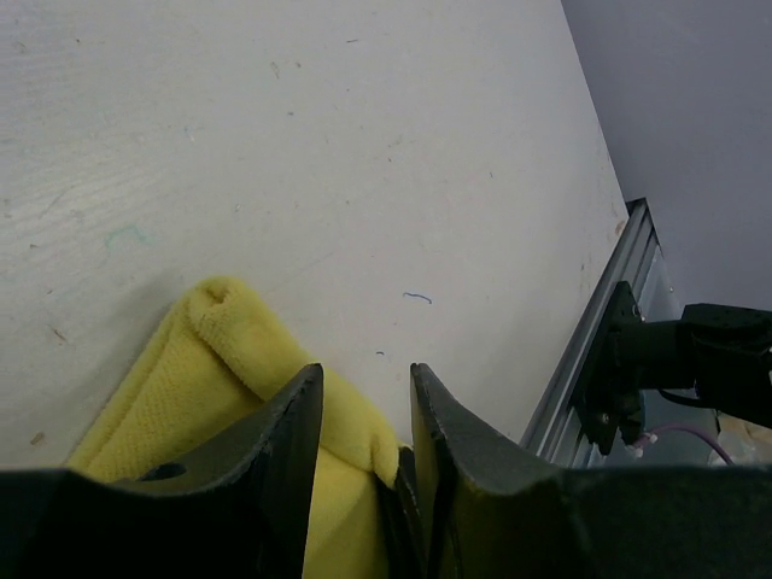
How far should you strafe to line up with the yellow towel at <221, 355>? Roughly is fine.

5 centimetres left

